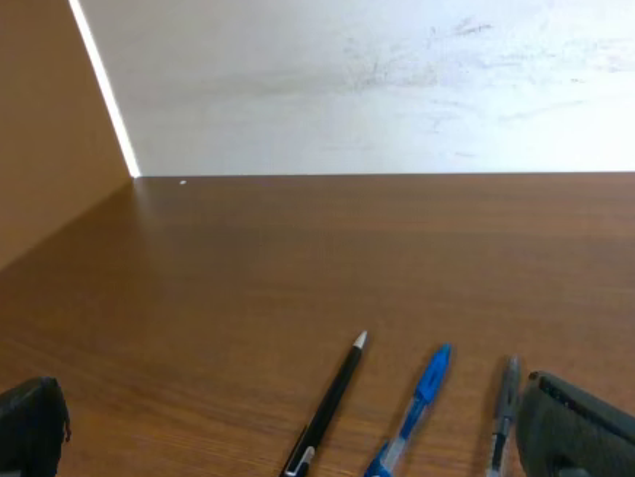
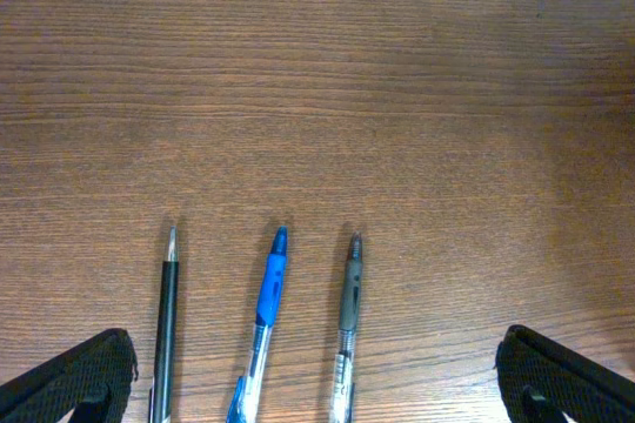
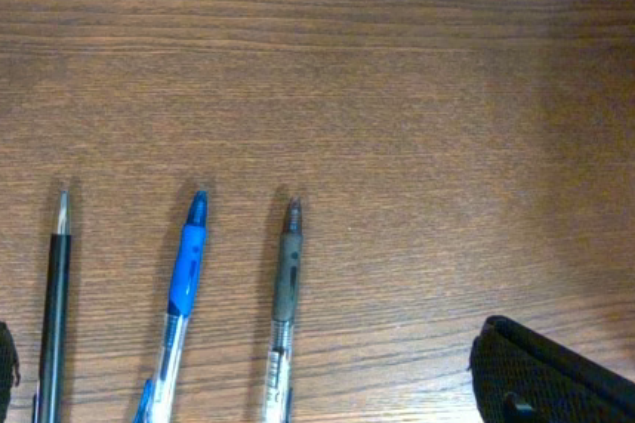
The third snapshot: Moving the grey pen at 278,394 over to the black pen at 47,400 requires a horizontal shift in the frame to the left.
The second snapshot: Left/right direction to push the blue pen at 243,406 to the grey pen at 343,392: right.
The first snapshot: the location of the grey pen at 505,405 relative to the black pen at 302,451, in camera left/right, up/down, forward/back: 12.2 cm to the right, 2.5 cm up and 0.2 cm forward
